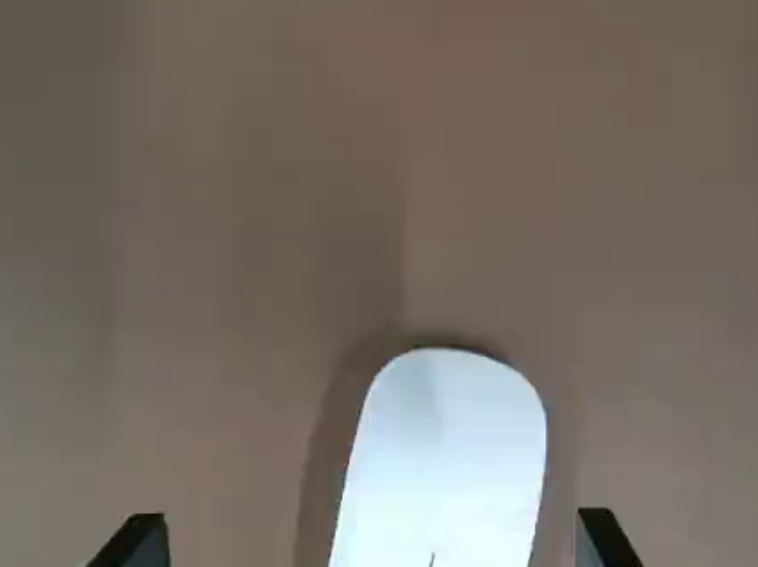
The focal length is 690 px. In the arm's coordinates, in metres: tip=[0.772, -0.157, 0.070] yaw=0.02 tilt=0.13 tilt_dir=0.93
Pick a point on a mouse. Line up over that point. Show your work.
Mouse: pixel (439, 507)
Spot straight below the gripper: (375, 467)
Error right in the image: about 0.018 m
Error up in the image: about -0.012 m
Image right, in the arm's axes = (cos(yaw), sin(yaw)) = (cos(0.02), sin(0.02)) = (1.000, 0.020)
Image up, in the arm's axes = (-sin(yaw), cos(yaw)) = (-0.020, 1.000)
Move = error right * image right + error up * image up = 0.018 * (1.000, 0.020) + (-0.012) * (-0.020, 1.000) = (0.018, -0.012) m
Target = tip + move = (0.772, -0.157) + (0.018, -0.012) = (0.790, -0.169) m
Length of the move = sqrt(0.018^2 + (-0.012)^2) = 0.022 m
Already lined up (within 0.02 m)? 0.022 >= 0.02, so no
